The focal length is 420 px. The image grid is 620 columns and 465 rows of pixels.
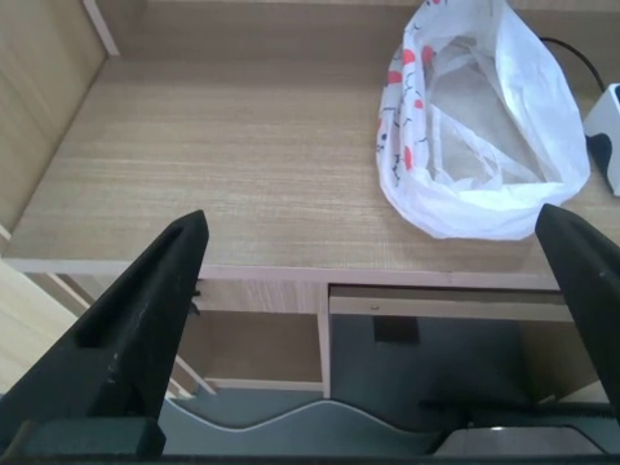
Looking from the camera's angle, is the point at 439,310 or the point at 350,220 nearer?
the point at 350,220

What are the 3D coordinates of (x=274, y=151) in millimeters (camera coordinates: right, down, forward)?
(-39, -91, 487)

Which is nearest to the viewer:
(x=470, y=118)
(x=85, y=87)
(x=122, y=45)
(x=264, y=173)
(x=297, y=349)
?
(x=264, y=173)

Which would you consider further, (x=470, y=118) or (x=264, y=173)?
(x=470, y=118)

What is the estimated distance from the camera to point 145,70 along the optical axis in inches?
22.66

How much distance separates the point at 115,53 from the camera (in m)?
0.592

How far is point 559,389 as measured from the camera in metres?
0.858

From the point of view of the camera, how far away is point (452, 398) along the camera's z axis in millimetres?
992

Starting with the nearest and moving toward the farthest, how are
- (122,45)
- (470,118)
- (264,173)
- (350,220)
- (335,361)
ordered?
(350,220) → (264,173) → (470,118) → (122,45) → (335,361)

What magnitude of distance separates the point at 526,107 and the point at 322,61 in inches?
10.81

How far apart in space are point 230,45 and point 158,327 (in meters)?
0.587

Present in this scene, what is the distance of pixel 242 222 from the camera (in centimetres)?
43.1

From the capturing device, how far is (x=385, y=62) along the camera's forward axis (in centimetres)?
57.8

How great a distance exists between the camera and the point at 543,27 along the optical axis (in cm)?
62.9

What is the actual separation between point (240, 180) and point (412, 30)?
0.260 metres

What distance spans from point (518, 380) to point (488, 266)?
775 mm

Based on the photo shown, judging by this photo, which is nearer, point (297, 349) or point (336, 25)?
point (336, 25)

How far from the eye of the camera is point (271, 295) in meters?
0.492

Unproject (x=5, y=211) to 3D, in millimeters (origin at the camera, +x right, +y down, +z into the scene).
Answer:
(-301, -21, 431)

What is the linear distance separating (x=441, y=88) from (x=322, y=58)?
168mm

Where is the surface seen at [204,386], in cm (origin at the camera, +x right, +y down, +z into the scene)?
(-23.7, 35.1, 96.2)

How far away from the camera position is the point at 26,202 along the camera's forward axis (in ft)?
1.503

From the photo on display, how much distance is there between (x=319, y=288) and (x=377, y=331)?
2.197 ft
